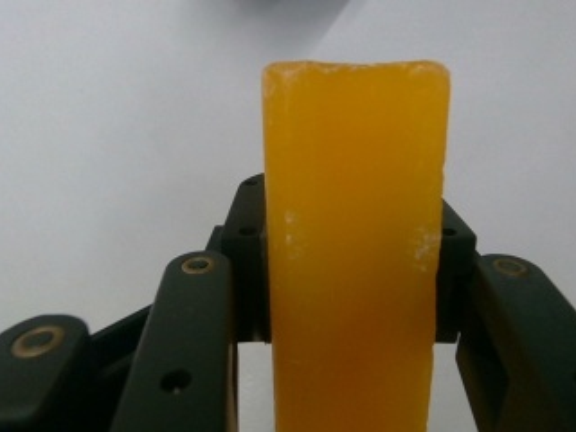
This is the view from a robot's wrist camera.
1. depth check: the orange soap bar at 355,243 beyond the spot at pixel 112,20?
no
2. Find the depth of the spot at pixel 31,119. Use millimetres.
240 millimetres
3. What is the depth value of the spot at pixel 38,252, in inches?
9.1 inches
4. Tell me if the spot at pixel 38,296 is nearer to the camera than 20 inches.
yes
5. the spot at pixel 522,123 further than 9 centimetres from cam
yes
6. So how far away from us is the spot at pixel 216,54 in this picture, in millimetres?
228 millimetres
